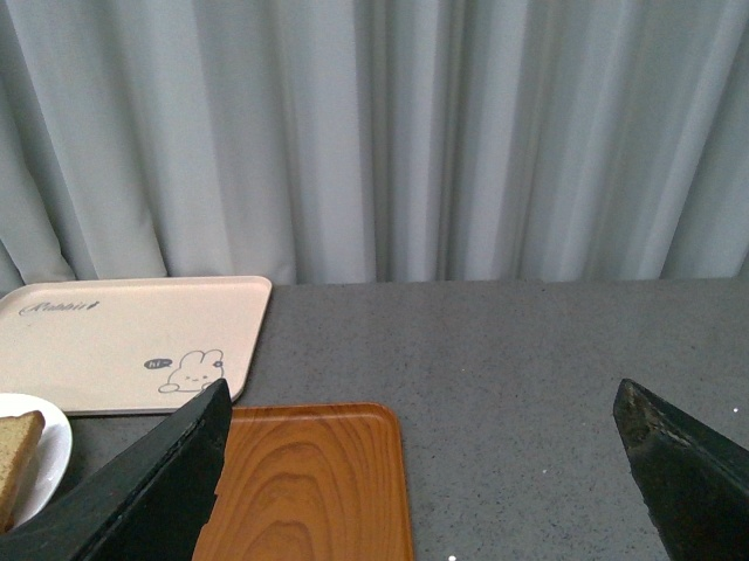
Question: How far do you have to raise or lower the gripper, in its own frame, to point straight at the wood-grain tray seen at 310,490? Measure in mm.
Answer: Down by 283 millimeters.

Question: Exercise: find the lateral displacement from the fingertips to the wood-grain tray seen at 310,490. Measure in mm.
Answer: Left by 64 millimeters.

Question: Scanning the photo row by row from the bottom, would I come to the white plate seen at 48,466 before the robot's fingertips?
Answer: Yes.

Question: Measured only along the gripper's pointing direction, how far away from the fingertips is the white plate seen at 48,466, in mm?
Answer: Approximately 192 millimeters.

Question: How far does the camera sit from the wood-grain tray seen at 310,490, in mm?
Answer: Approximately 400 millimeters.

